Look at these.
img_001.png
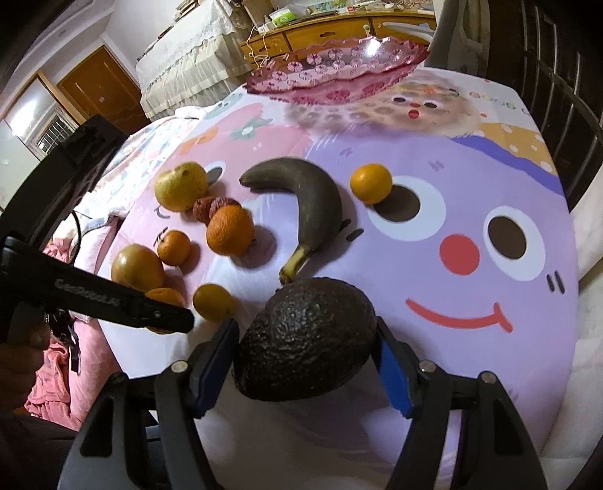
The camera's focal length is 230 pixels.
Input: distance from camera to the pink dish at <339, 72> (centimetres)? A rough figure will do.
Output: 30
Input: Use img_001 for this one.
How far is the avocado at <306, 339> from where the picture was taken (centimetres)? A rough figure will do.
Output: 9
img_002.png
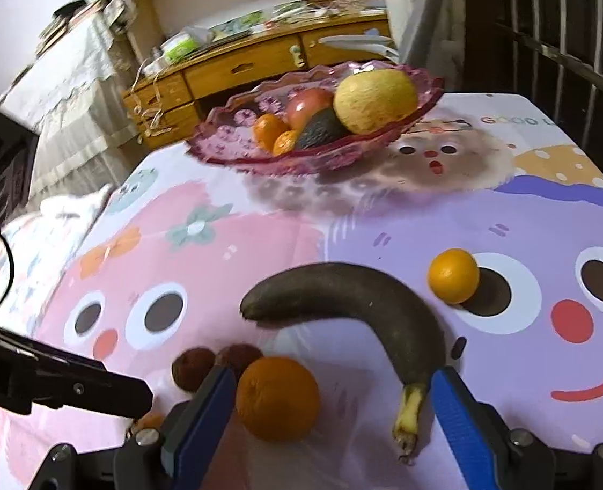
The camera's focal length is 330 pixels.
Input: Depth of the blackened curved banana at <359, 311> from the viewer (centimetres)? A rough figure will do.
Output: 18
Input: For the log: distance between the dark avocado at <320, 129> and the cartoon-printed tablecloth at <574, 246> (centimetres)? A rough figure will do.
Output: 24
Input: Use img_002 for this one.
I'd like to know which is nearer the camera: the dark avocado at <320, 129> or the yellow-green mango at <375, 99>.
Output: yellow-green mango
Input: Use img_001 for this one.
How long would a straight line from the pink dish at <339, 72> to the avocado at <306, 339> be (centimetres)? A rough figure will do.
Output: 43
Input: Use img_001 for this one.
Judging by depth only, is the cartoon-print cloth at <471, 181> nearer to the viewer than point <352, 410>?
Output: no
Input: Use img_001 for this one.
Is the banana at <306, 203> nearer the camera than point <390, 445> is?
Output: no
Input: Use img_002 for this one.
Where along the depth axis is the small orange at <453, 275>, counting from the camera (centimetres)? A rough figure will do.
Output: 17
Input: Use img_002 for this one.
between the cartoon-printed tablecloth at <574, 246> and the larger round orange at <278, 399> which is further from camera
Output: cartoon-printed tablecloth
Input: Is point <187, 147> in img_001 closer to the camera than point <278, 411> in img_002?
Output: no
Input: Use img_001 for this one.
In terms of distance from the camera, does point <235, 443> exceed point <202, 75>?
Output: no
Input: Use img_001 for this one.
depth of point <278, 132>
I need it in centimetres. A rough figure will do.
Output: 28
